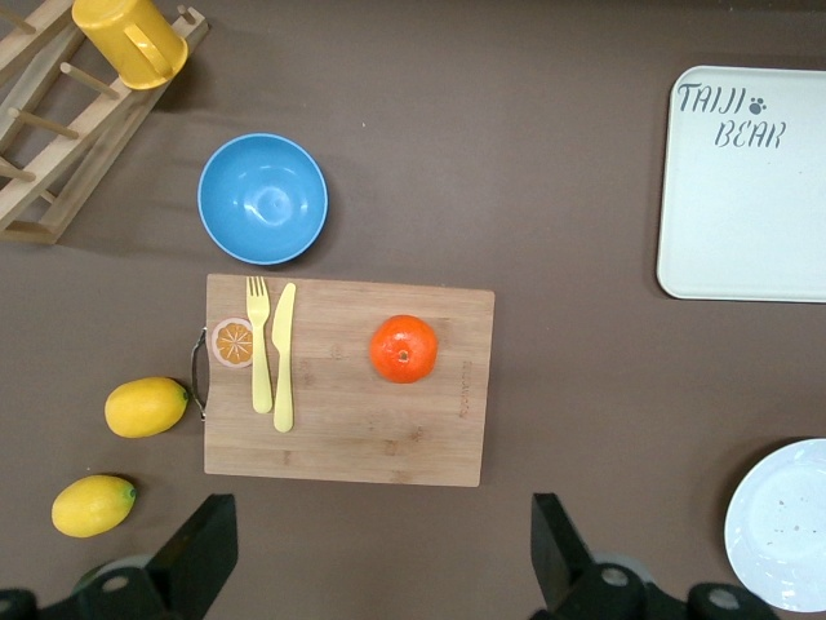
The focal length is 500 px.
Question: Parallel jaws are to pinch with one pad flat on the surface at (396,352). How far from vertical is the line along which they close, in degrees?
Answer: Approx. 8°.

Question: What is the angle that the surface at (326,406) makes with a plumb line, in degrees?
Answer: Approx. 89°.

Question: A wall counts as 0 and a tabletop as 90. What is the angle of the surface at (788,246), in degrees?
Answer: Approx. 90°.

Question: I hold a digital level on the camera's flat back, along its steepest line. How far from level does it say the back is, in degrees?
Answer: Approx. 5°.

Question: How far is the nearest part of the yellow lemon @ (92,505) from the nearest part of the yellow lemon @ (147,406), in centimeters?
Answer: Approx. 6.0 centimetres.

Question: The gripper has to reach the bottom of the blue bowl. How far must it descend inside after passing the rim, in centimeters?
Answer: Approx. 3.6 centimetres.

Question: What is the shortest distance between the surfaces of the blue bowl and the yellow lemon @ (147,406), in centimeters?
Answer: Approx. 15.7 centimetres.

